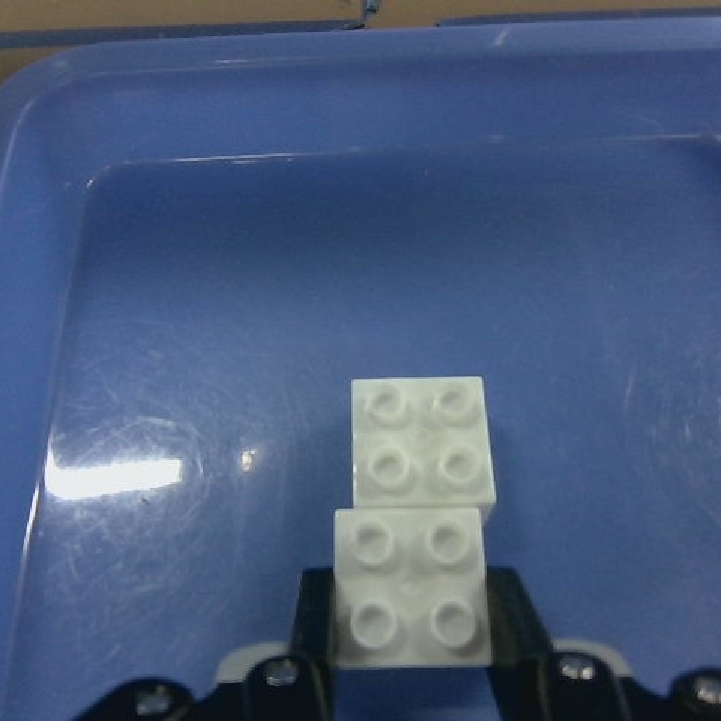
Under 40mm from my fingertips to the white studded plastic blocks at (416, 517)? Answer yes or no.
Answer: yes
